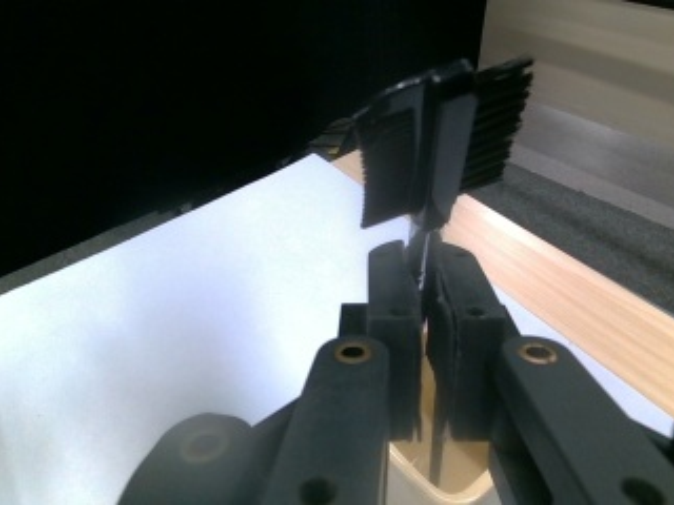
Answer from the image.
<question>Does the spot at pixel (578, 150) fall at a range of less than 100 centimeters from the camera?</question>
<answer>no</answer>
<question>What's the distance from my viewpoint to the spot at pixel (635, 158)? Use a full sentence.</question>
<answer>The camera sees the spot at pixel (635, 158) at a depth of 150.8 centimeters.</answer>
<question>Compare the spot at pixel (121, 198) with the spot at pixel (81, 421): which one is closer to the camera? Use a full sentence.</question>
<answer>Looking at the spot at pixel (121, 198) and the spot at pixel (81, 421), what sits nearer the lens is the spot at pixel (81, 421).</answer>
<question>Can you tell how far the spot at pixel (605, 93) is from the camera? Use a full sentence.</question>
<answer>Measured from the camera, the spot at pixel (605, 93) is 124.6 centimeters away.</answer>
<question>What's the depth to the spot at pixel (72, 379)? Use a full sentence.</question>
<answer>Measured from the camera, the spot at pixel (72, 379) is 40.1 centimeters away.</answer>
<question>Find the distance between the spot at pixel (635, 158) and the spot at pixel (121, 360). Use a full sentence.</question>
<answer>From the spot at pixel (635, 158) to the spot at pixel (121, 360) it is 170.1 centimeters.</answer>
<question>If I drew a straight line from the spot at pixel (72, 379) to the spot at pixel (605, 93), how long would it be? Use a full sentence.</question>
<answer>The straight-line distance between the spot at pixel (72, 379) and the spot at pixel (605, 93) is 142.1 centimeters.</answer>
